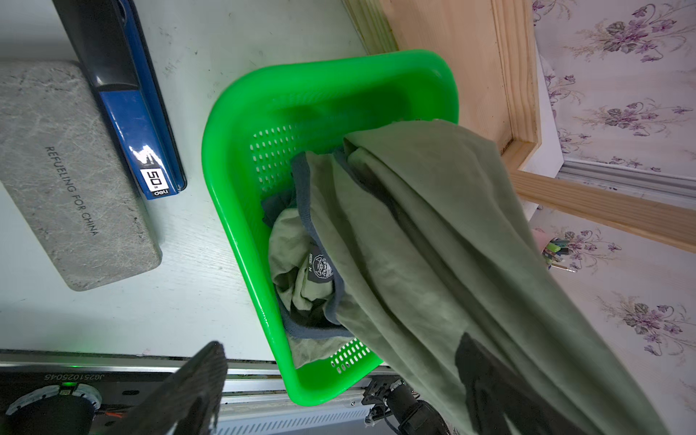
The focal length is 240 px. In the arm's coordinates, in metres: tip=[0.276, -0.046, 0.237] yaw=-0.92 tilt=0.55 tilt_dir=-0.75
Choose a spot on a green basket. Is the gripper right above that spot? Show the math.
Green basket: at (375, 83)
Where the gripper would land: (240, 194)
Offset right in the picture ≈ 0.124 m
Offset up in the picture ≈ 0.105 m
Picture right, in the arm's axes = (cos(yaw), sin(yaw)) = (cos(-0.92), sin(-0.92)) = (0.606, -0.796)
Picture up, in the arm's axes = (-sin(yaw), cos(yaw)) = (0.796, 0.606)
Move = offset right * picture right + offset up * picture up = 0.124 * (0.606, -0.796) + 0.105 * (0.796, 0.606) = (0.159, -0.035) m
Target = tip + move = (0.276, -0.046) + (0.159, -0.035) = (0.435, -0.081) m
Length of the move = sqrt(0.159^2 + (-0.035)^2) = 0.163 m
Lined up (within 0.02 m)? 0.163 >= 0.02, so no
